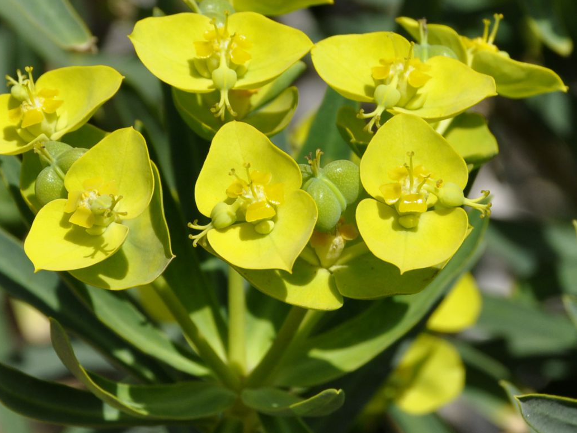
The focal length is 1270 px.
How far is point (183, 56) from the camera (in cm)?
12.2
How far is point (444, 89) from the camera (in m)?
0.119
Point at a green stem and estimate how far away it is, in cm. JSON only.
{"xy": [196, 335], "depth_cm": 12.6}
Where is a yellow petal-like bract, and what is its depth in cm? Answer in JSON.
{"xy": [36, 110], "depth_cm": 11.7}
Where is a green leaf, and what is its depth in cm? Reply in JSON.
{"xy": [375, 324], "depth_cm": 13.0}
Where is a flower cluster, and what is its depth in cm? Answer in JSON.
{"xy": [244, 167], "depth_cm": 11.4}
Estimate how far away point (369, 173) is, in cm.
11.3
